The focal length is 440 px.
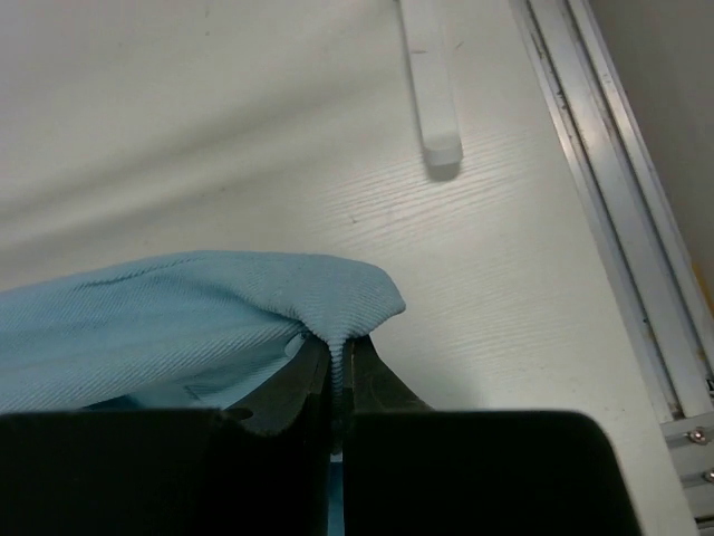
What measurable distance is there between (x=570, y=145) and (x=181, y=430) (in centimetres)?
38.6

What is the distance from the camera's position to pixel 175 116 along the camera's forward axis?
0.399 m

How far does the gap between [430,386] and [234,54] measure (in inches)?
13.23

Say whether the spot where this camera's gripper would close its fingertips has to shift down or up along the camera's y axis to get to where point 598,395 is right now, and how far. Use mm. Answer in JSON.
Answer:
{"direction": "down", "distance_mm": 73}

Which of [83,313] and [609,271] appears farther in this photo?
[609,271]

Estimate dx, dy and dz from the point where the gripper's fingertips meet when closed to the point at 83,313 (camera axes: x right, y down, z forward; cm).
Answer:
(-10.9, -0.2, 3.1)

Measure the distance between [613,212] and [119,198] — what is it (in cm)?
42.2

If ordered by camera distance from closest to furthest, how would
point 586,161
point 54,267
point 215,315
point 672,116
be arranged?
1. point 215,315
2. point 672,116
3. point 586,161
4. point 54,267

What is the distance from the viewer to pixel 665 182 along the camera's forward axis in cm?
33.7

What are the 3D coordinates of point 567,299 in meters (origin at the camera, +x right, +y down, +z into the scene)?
(0.159, 0.022, 0.334)

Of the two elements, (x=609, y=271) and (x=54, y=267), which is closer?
(x=609, y=271)

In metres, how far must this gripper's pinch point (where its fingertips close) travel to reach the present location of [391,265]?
0.212

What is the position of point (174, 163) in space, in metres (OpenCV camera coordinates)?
(-0.166, -0.097, 0.395)

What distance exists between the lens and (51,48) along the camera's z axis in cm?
42.8

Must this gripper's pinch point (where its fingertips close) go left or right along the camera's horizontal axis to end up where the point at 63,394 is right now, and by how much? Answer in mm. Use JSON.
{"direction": "left", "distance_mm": 97}

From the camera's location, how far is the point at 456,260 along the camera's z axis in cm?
35.0

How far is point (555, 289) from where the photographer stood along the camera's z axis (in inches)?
13.24

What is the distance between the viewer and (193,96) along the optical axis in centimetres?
39.8

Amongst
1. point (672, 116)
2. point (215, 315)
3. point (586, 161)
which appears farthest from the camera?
point (586, 161)

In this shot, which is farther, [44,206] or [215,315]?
[44,206]

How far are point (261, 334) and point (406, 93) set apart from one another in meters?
0.286

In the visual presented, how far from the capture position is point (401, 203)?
36.0cm

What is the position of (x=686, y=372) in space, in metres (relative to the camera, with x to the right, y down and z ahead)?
(0.246, 0.076, 0.327)

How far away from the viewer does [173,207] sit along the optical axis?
1.284 ft

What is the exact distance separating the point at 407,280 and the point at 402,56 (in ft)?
0.623

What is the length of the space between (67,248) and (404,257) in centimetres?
30.8

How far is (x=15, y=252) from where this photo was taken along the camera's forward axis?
0.412 metres
